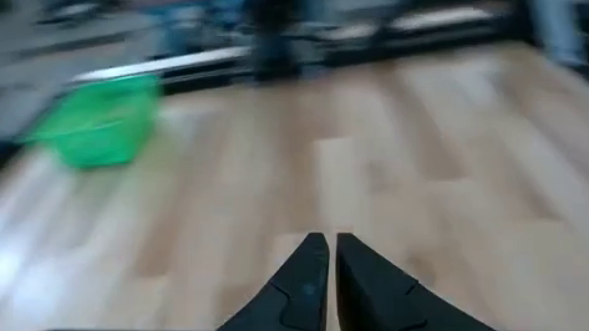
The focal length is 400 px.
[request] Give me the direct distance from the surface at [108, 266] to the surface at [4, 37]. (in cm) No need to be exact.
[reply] ~532 cm
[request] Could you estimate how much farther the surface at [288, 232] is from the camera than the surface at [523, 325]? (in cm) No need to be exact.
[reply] Approximately 10 cm.
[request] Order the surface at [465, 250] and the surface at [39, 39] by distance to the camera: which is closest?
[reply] The surface at [465, 250], I think.
